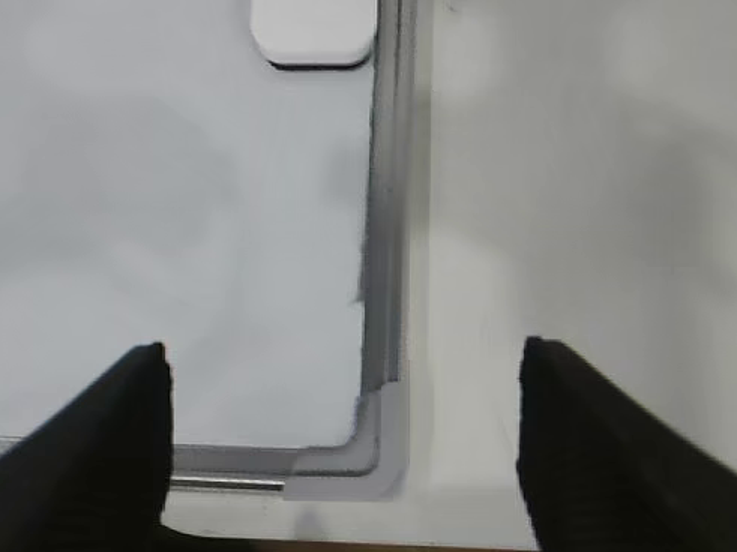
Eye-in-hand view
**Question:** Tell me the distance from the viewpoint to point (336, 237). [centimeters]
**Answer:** 34.8 centimeters

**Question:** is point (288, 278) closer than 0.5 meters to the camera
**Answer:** yes

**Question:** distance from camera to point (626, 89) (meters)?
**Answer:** 0.384 meters

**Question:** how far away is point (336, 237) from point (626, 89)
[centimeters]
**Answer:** 17.2 centimeters

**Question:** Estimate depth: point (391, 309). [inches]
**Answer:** 13.4 inches

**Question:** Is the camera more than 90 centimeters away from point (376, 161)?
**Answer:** no

